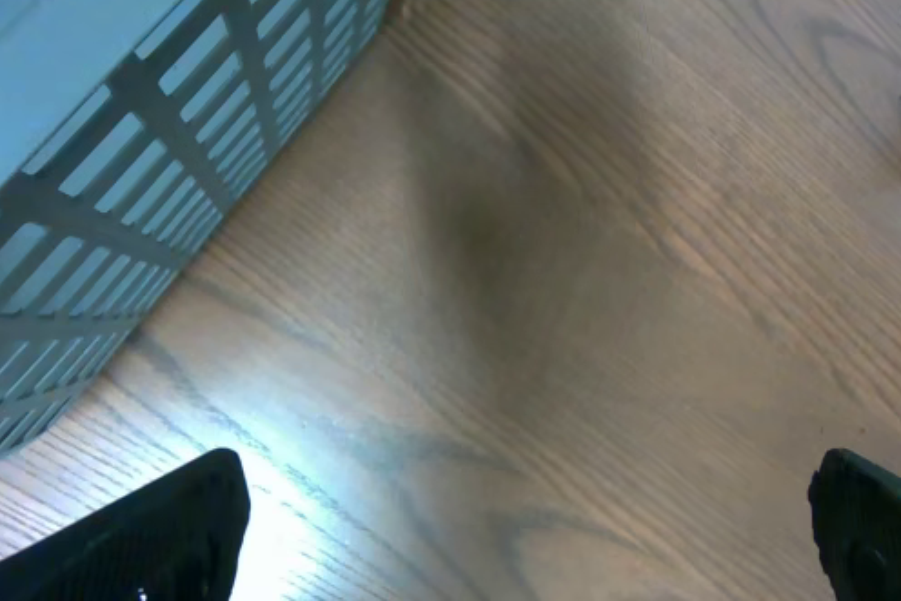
(1) For alignment with the grey slatted basket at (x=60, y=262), is a rightward move of the end effector required?
A. Yes B. No
Solution: B.
(2) tcp to the grey slatted basket along the approach axis, how far
A. 18 mm B. 54 mm C. 94 mm D. 31 mm
Solution: C.
